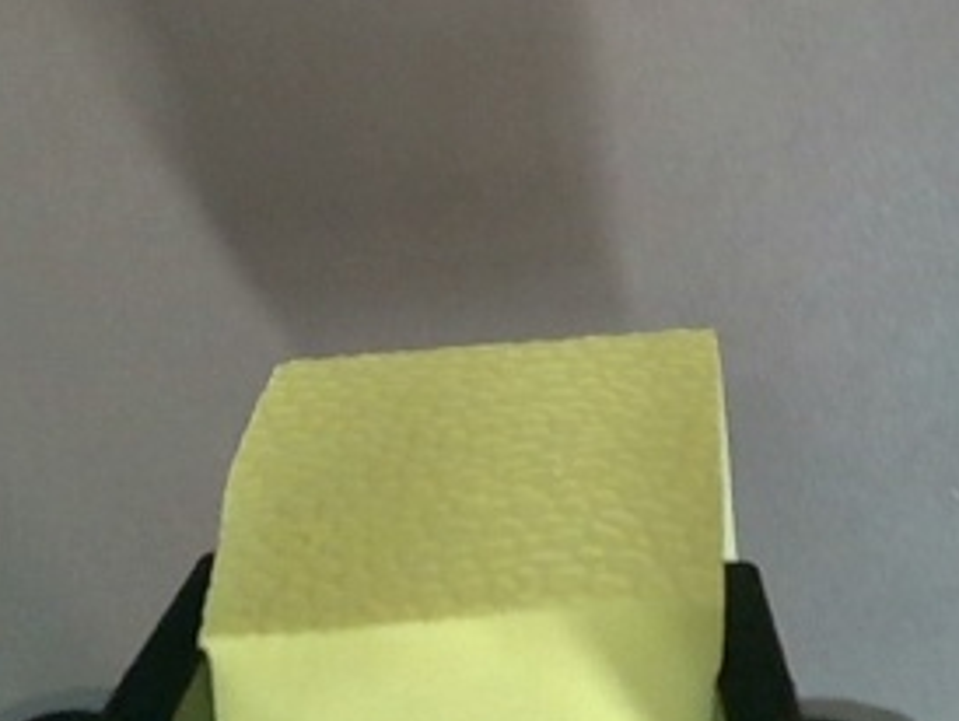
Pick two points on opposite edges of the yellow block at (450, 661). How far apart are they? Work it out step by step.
Physical size ≈ 4.9 cm
Edge pixels: (211, 661), (715, 661)
Size in the image = 715 - 211 = 504 px
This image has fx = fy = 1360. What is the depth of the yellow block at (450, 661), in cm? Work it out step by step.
Distance = focal length · physical size / size in the image = 1360 · 4.9 / 504 = 13.2 cm
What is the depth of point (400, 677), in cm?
13.0
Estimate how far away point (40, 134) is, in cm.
24.6
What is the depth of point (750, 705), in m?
0.125
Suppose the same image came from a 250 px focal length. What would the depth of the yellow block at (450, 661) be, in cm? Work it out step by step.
Distance = focal length · physical size / size in the image = 250 · 4.9 / 504 = 2.4 cm
